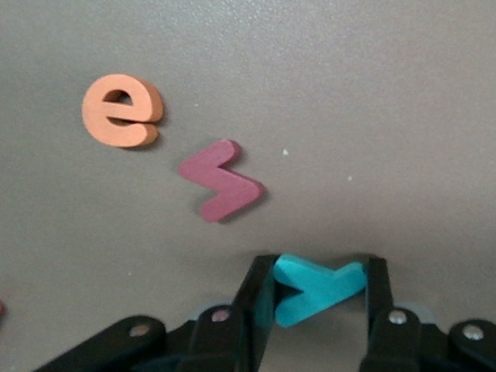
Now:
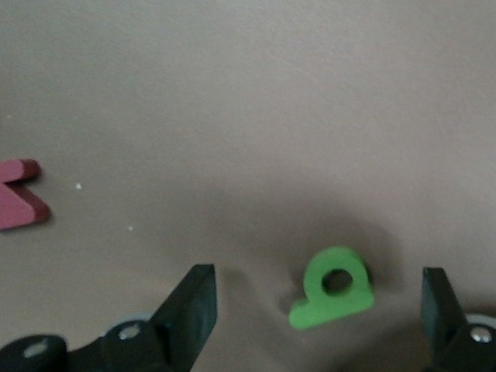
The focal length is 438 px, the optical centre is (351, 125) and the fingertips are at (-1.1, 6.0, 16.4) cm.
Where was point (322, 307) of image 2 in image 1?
out of view
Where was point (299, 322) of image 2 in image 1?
out of view
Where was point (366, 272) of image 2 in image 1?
out of view
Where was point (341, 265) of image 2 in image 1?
out of view
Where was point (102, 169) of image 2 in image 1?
[300, 131]
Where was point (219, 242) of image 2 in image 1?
[441, 166]
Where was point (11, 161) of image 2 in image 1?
[220, 143]
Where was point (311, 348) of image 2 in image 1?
out of view
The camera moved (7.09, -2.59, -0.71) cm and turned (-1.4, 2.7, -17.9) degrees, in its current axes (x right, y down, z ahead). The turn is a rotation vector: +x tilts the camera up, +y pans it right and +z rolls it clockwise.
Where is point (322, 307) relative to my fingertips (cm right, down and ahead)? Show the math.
Same point in image 1: out of view, so can't triangulate
Depth by eye ≈ 16.0 cm
Right of the camera = (x - centre x) · depth / focal length = (322 - 351) · 16.0 / 438 = -1.1 cm
Down from the camera = (y - centre y) · depth / focal length = (307 - 125) · 16.0 / 438 = 6.6 cm
From the fingertips = (right, down, depth) - fingertips = (-1.1, 6.6, 16.0) - (-1.1, 6.0, 16.4) = (0.0, 0.6, -0.4) cm
Is that point where the fingertips would close? yes
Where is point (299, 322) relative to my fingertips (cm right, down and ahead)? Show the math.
Same point in image 1: out of view, so can't triangulate
Depth by eye ≈ 16.0 cm
Right of the camera = (x - centre x) · depth / focal length = (299 - 351) · 16.0 / 438 = -1.9 cm
Down from the camera = (y - centre y) · depth / focal length = (322 - 125) · 16.0 / 438 = 7.2 cm
From the fingertips = (right, down, depth) - fingertips = (-1.9, 7.2, 16.0) - (-1.1, 6.0, 16.4) = (-0.8, 1.2, -0.4) cm
Is that point where the fingertips would close? maybe
